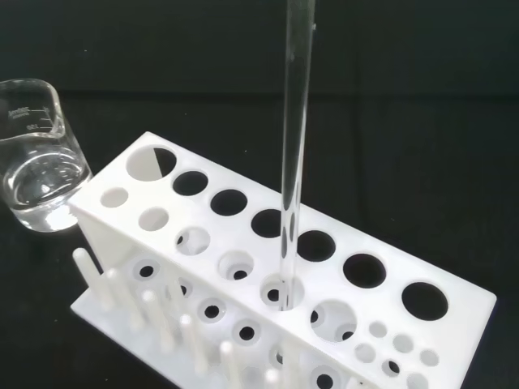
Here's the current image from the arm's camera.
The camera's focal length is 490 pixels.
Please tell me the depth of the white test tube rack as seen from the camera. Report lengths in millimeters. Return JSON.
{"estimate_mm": 275}
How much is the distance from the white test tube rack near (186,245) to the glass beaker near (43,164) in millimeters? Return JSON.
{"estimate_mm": 137}
